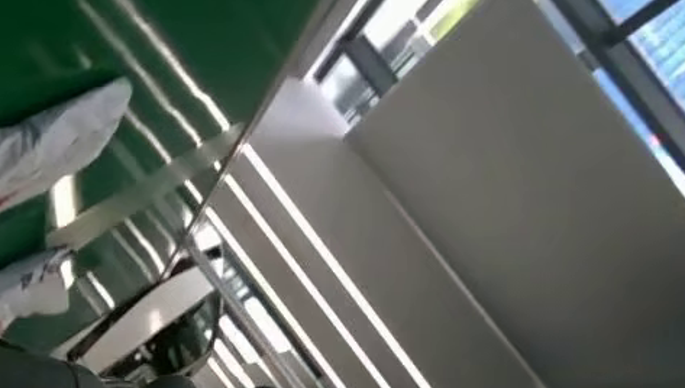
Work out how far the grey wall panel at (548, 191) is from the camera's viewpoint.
About 2.42 m
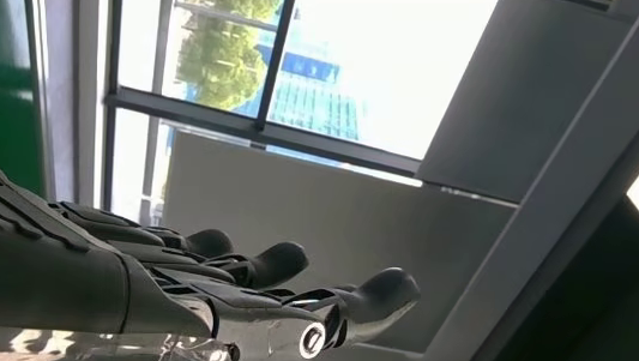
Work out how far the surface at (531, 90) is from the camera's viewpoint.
About 2.21 m
